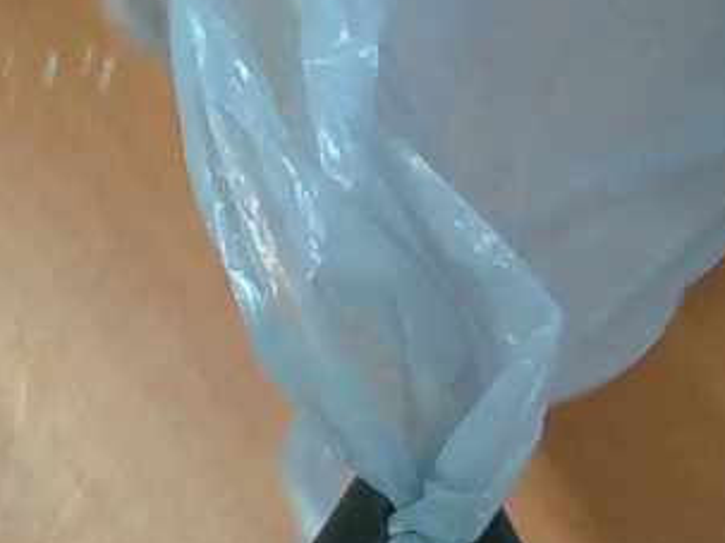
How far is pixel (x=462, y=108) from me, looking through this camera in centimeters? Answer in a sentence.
The depth is 21.7 centimetres.
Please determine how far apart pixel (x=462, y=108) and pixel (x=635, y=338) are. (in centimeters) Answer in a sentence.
It comes to 6.6 centimetres.
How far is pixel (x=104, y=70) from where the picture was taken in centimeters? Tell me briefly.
Approximately 24.3 centimetres.
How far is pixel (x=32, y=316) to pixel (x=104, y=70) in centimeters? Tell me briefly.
Estimated: 6.6 centimetres.
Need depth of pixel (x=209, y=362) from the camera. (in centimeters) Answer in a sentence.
That's 23.4 centimetres.
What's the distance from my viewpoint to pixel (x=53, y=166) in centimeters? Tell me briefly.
24.5 centimetres from the camera.
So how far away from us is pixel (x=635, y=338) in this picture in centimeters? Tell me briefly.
Maybe 21.3 centimetres.
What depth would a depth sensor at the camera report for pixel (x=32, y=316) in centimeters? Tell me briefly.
Roughly 24.3 centimetres from the viewpoint.
